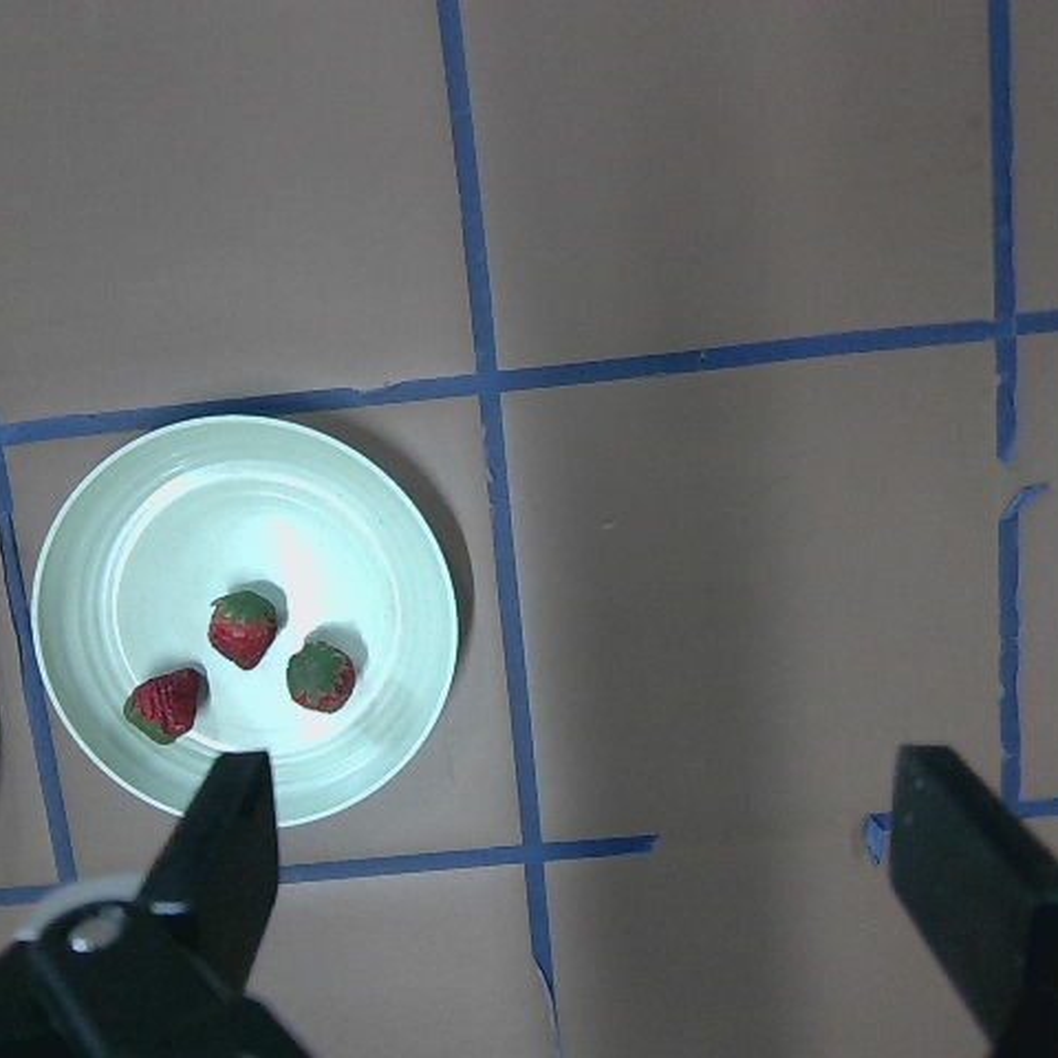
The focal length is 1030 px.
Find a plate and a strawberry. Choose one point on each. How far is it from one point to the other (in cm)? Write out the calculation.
Plate: at (217, 505), depth ≈ 49.3 cm
Strawberry: at (241, 633), depth ≈ 47.0 cm
Difference in the image plane ≈ 6.1 cm
Depth difference = 49.3 − 47.0 = 2.3 cm
Total distance = √(difference in the image plane² + depth difference²) = √(6.1² + 2.3²) = 6.5 cm
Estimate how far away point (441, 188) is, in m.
0.471
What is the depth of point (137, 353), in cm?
48.6
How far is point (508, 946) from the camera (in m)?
0.533
